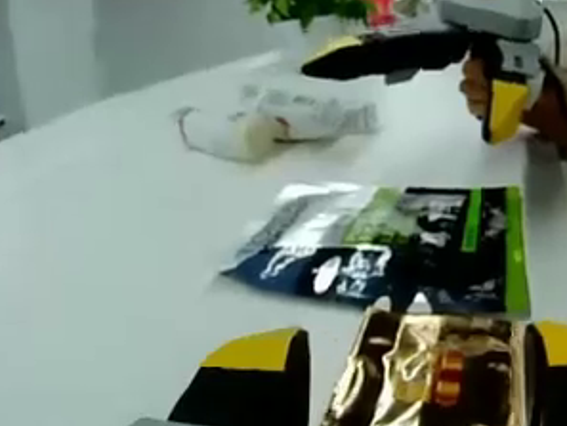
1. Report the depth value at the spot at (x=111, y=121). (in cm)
Approx. 75.6 centimeters.
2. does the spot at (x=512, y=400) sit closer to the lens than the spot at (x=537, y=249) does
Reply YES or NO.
YES.
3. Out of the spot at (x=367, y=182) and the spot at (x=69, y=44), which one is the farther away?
The spot at (x=69, y=44).
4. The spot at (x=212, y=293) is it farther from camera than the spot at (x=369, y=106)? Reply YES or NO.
NO.
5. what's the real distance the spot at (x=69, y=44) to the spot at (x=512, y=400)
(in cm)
Approx. 322.6 centimeters.
